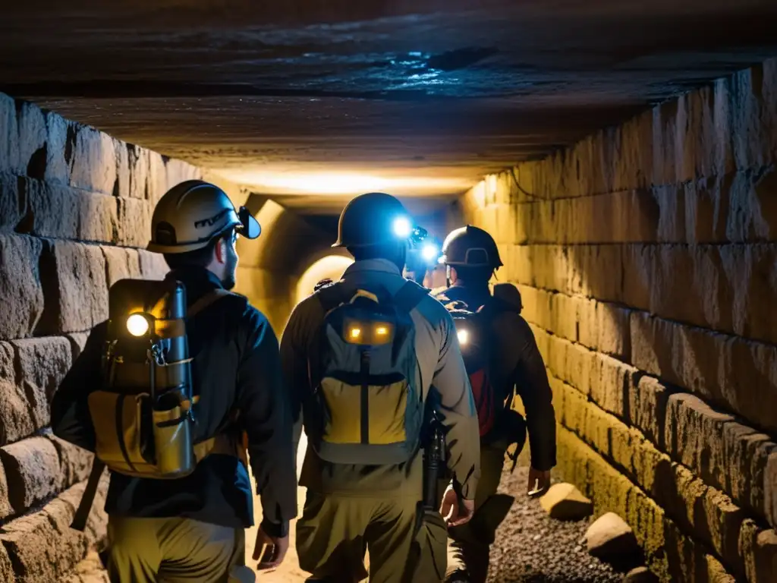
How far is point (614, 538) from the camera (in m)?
5.129
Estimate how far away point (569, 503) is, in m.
5.945
